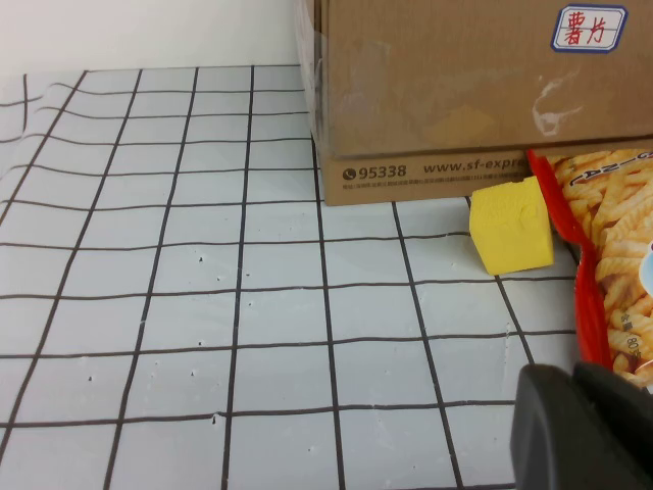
How far away does point [484, 82] sit from the point where this was shot, in centimeters? Round it. Answer: 36
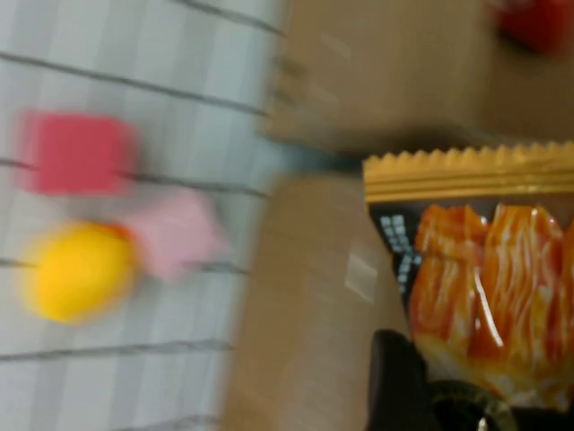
How far away does point [200, 193] sit from the point where this was shot, in centimeters? Round it. Answer: 31
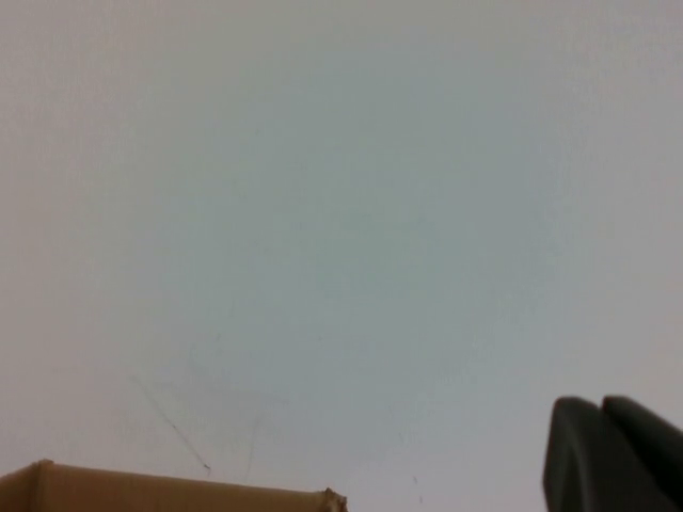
How far away does point [395, 351] sit from the point where this was shot, in centimeters? Round it. Answer: 58
